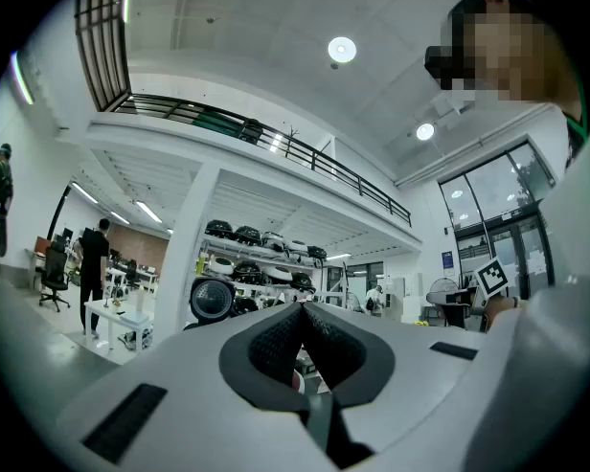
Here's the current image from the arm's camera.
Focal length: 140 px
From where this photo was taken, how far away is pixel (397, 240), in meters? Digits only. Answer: 3.164
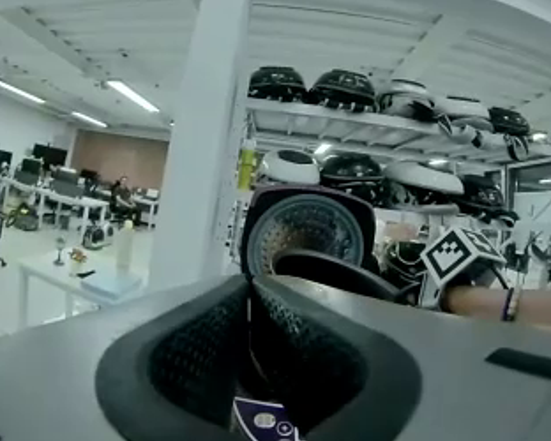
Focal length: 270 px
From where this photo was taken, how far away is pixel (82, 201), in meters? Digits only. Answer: 4.249
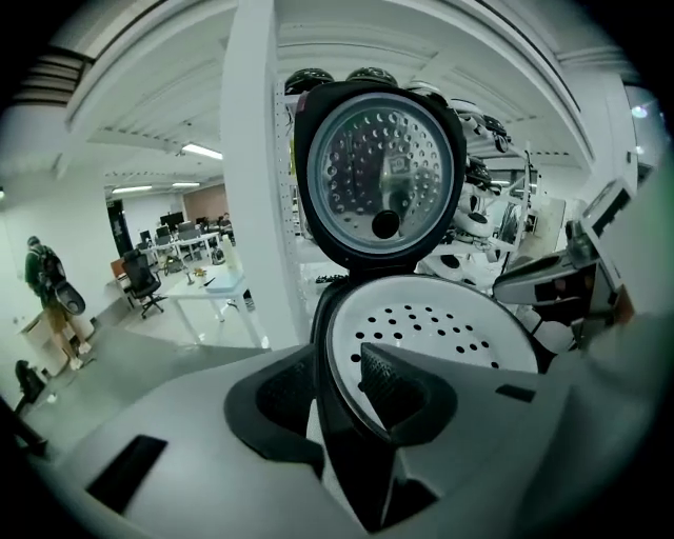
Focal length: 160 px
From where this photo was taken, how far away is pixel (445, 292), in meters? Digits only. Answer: 0.179
